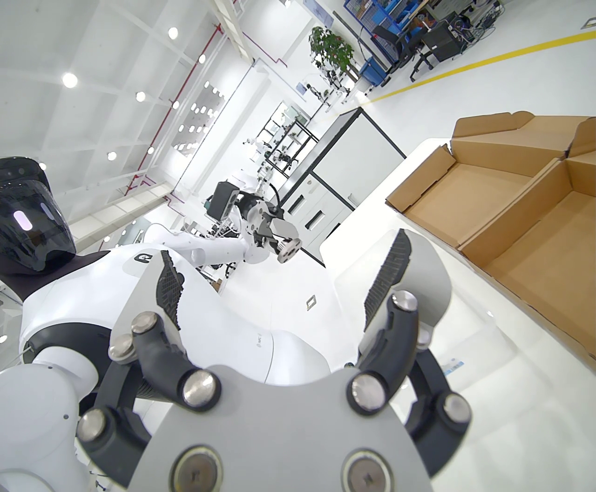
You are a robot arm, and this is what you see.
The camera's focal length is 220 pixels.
quick q: the point at (x=525, y=269) under 7.3 in from the cam? Answer: No.
Can you tell how far the point at (x=114, y=99) is from the camera? Answer: 157.0 in.
please estimate depth for the point at (x=515, y=153) Answer: 16.0 in.
Now find how far the point at (x=525, y=269) is from the point at (x=114, y=99). Answer: 227.0 in.
The point at (x=50, y=424) vs the point at (x=226, y=86), which is nearer the lens? Answer: The point at (x=50, y=424).
